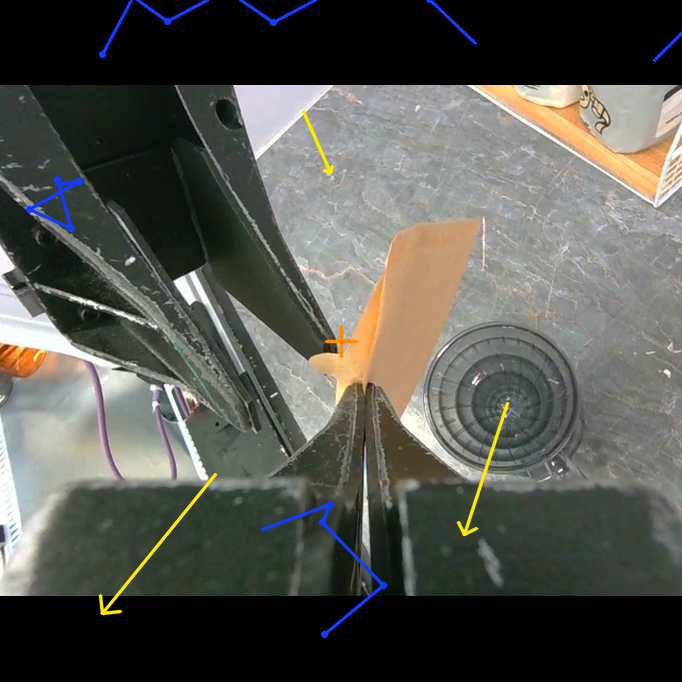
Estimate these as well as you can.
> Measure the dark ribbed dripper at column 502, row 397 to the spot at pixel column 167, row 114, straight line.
about 0.316 m
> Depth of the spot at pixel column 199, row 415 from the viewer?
about 0.648 m
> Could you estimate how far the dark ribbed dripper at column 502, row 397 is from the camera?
about 0.371 m
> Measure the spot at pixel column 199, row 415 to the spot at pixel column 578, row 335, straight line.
about 0.490 m
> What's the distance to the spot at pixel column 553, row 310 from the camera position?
about 0.471 m
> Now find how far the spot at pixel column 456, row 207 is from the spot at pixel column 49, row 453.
about 0.739 m
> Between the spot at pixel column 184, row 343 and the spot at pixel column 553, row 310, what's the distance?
about 0.437 m
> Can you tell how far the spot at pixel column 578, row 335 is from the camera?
about 0.453 m
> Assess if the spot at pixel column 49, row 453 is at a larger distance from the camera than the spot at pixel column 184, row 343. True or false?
true
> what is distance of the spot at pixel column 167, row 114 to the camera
about 0.145 m
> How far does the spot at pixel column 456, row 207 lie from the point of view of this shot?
about 0.552 m
